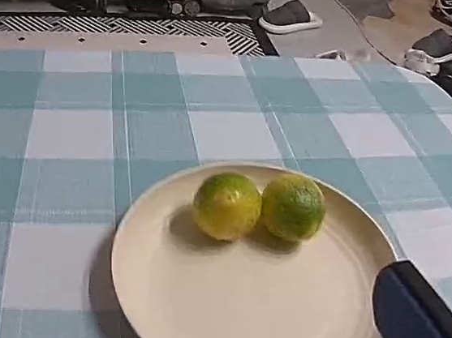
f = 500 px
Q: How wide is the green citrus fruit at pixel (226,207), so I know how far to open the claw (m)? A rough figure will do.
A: Around 0.05 metres.
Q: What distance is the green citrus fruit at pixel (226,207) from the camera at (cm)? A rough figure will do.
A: Around 37 centimetres.
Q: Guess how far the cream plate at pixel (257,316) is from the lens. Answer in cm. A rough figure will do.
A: Around 34 centimetres.
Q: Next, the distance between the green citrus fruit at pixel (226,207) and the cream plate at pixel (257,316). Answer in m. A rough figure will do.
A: Around 0.09 metres.
